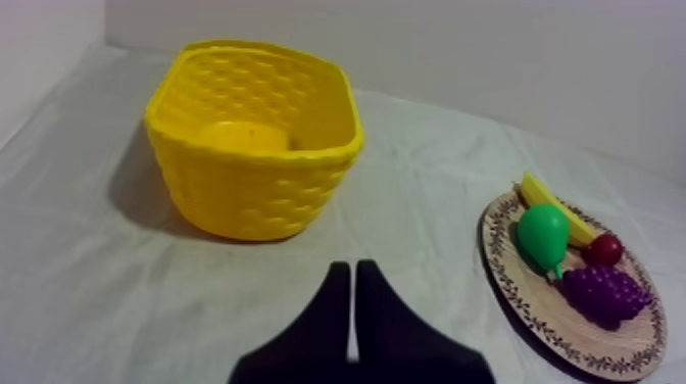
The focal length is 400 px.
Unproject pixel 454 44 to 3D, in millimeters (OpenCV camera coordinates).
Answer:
(202, -272, 656)

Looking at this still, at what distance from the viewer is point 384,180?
49.7 cm

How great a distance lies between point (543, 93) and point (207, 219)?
0.695 meters

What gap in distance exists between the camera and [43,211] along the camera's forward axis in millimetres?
311

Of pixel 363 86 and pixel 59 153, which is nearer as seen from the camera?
pixel 59 153

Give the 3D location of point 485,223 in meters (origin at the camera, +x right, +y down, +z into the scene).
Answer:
(0.178, 0.035, 0.470)

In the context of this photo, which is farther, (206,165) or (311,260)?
(311,260)

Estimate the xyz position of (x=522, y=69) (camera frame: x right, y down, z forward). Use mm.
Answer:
(351, -245, 688)

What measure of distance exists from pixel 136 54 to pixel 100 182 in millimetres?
349

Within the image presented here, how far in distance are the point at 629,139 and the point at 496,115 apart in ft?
1.359

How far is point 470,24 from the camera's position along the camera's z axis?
63.4 centimetres

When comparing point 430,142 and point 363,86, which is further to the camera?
point 363,86

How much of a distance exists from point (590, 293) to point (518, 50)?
0.482 m

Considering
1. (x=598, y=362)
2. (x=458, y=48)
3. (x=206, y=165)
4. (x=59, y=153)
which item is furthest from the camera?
(x=458, y=48)

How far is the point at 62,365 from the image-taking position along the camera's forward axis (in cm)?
21.6

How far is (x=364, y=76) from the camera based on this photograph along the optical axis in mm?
683

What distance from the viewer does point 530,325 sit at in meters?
0.356

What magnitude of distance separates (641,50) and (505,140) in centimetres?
43.1

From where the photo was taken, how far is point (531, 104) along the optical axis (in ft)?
2.403

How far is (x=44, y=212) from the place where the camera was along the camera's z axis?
0.310m

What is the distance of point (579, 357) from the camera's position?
331 millimetres

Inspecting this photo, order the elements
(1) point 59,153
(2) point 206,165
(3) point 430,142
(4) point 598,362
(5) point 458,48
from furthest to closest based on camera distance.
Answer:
(5) point 458,48
(3) point 430,142
(1) point 59,153
(4) point 598,362
(2) point 206,165

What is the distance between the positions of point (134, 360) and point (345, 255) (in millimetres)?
219
